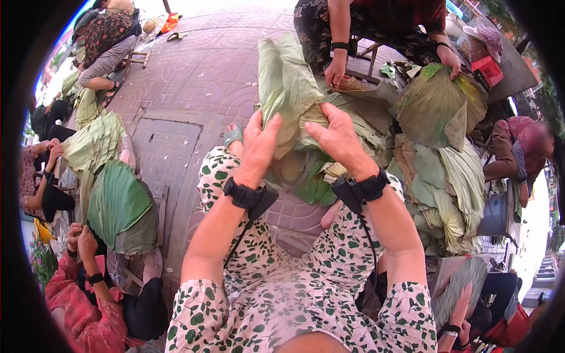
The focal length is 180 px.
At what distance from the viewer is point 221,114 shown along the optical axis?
0.75 meters

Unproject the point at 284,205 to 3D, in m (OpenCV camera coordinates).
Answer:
(-0.044, 0.080, 0.708)

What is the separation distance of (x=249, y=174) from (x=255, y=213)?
0.275 ft

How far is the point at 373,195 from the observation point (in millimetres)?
261

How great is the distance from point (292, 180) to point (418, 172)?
0.61m

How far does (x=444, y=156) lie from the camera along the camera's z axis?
554 mm

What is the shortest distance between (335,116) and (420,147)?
624mm

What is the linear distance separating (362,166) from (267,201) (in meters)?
0.17

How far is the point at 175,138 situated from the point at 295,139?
0.71m

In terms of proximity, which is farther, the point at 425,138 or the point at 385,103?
the point at 385,103

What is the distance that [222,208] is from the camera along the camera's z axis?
0.28 m

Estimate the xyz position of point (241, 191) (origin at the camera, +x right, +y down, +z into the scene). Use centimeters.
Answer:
(-8.5, 1.0, 27.5)

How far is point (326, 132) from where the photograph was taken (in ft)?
0.85

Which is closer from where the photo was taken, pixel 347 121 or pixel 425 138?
pixel 347 121

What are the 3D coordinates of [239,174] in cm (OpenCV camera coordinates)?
(-9.0, -1.6, 28.0)

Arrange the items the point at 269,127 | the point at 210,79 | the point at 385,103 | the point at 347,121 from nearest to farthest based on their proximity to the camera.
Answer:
1. the point at 347,121
2. the point at 269,127
3. the point at 385,103
4. the point at 210,79

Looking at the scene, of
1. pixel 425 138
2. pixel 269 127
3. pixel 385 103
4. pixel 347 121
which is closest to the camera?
pixel 347 121

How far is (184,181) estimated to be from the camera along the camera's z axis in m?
0.69

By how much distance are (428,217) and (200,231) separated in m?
0.77

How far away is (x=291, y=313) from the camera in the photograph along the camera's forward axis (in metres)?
0.23

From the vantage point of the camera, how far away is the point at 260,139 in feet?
0.90

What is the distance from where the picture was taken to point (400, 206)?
0.840ft
